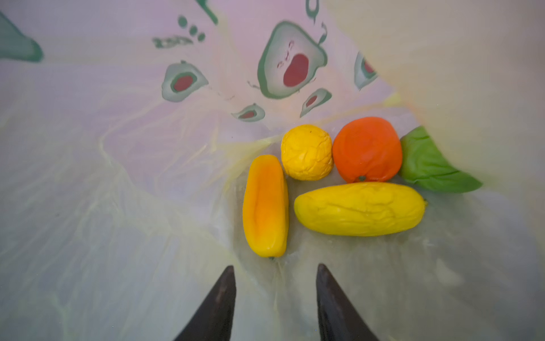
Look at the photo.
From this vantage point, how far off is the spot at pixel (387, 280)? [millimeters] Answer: 178
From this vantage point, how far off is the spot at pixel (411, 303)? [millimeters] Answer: 165
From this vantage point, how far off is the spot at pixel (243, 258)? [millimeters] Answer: 225
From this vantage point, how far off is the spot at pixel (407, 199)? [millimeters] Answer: 174
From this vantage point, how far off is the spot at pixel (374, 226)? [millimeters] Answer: 176
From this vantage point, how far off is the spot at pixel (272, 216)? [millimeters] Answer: 202
